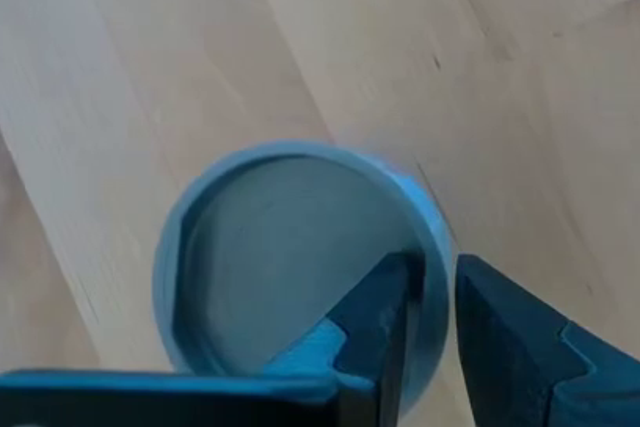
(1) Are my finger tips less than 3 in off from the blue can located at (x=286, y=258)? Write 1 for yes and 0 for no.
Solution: 1
